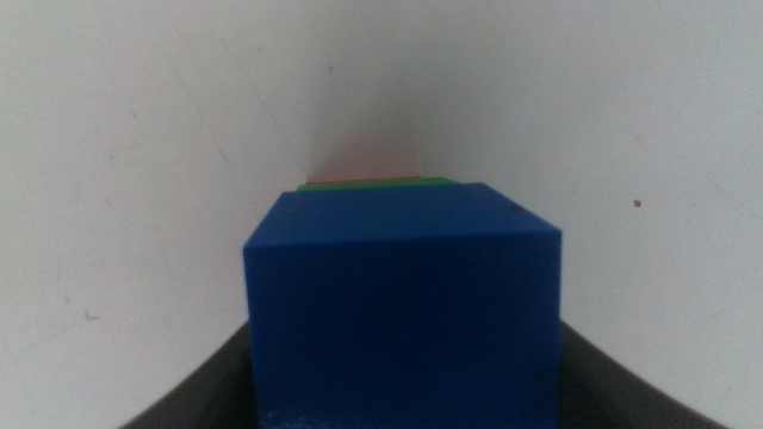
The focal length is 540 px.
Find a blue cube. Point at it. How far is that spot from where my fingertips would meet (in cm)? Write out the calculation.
Where the fingertips would meet: pixel (399, 355), depth ≈ 11.9 cm
Blue cube: pixel (403, 274), depth ≈ 8.6 cm
Ahead = object depth − fingertip depth = 8.6 − 11.9 = -3.3 cm
Right of the fingertips ≈ 0.0 cm
Down from the fingertips ≈ -2.2 cm
Total distance = √(ahead² + right² + down²) = √((-3.3)² + 0.0² + (-2.2)²) = 4.0 cm
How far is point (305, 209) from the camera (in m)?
0.13
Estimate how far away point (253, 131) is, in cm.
22.1
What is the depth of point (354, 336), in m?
0.09
